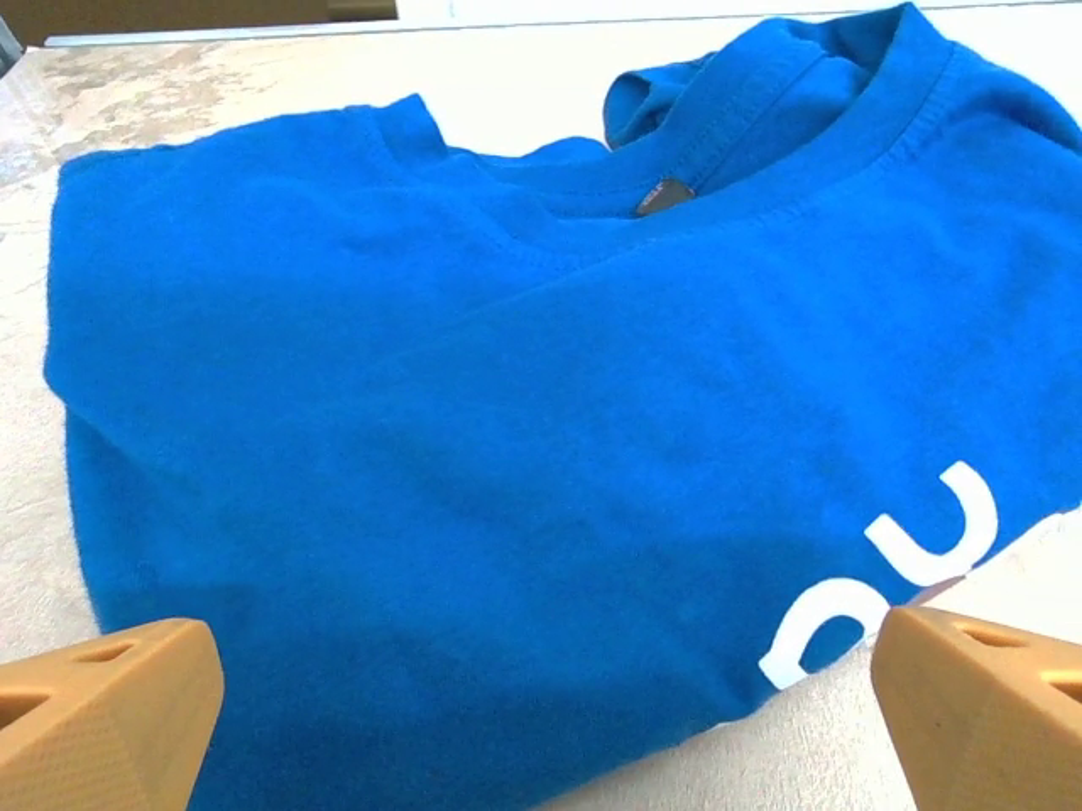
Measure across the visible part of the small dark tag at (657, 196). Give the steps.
Actual size ≈ 1.5 cm
Endpoints: (640, 204), (685, 186)
Apparent size = √((685 - 640)² + (204 - 186)²) = 48 px
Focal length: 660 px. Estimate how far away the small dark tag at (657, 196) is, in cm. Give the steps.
Depth = focal length × actual size / apparent size = 660 × 1.5 / 48 = 20.6 cm
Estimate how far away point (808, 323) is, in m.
0.15
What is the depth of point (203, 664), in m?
0.09
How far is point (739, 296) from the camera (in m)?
0.15
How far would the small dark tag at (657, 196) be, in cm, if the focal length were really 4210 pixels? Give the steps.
Depth = focal length × actual size / apparent size = 4210 × 1.5 / 48 = 131.6 cm
